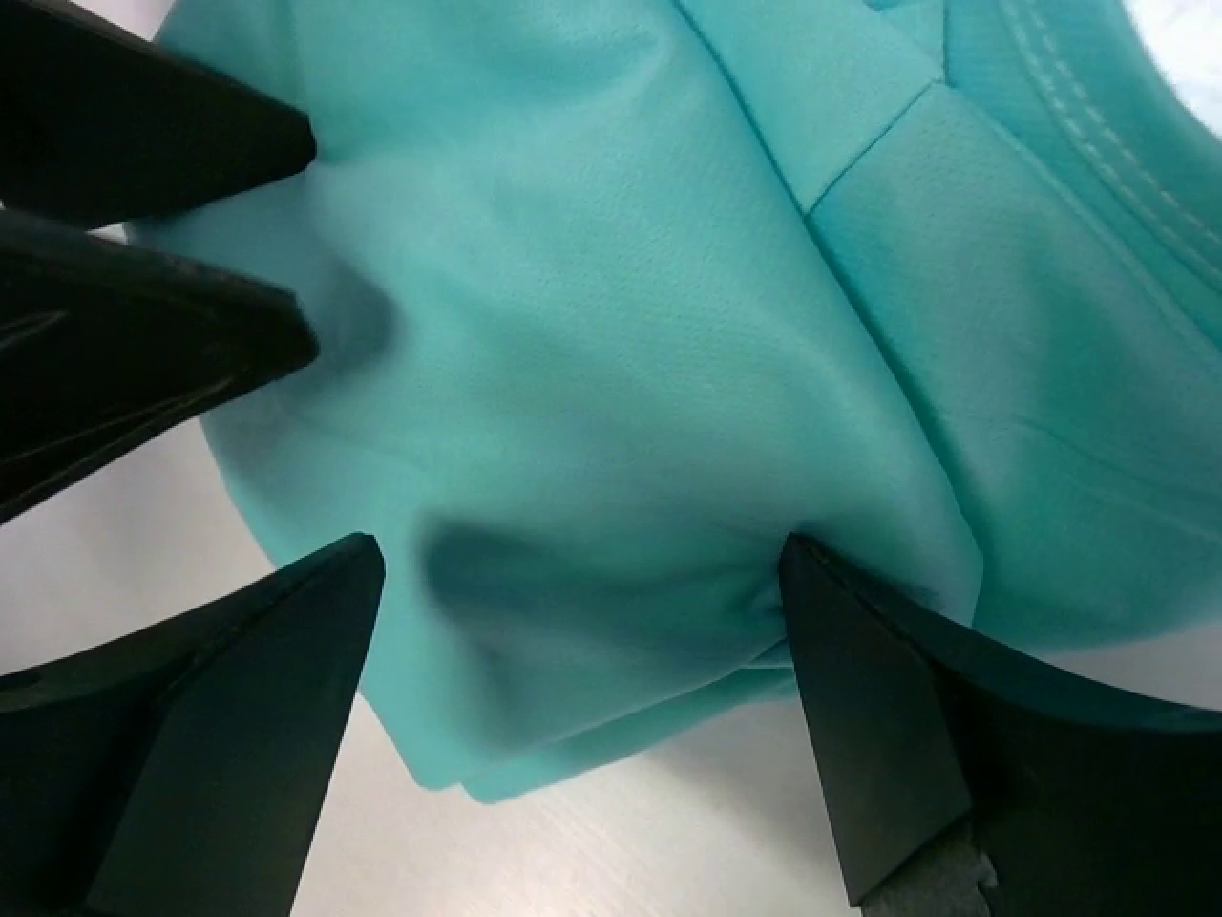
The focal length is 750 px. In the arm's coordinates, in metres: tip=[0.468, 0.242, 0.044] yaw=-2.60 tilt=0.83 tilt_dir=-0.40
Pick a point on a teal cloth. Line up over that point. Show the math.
Teal cloth: pixel (673, 285)
Spot straight below the gripper: (609, 538)
Offset right in the image: about 0.014 m
Offset up in the image: about 0.052 m
Image right, in the arm's axes = (cos(yaw), sin(yaw)) = (cos(-2.60), sin(-2.60)) = (-0.857, -0.516)
Image up, in the arm's axes = (-sin(yaw), cos(yaw)) = (0.516, -0.857)
Move = offset right * image right + offset up * image up = 0.014 * (-0.857, -0.516) + 0.052 * (0.516, -0.857) = (0.015, -0.052) m
Target = tip + move = (0.468, 0.242) + (0.015, -0.052) = (0.483, 0.190) m
Distance to move = sqrt(0.015^2 + (-0.052)^2) = 0.054 m
Lined up before the move (within 0.02 m)? 0.054 >= 0.02, so no
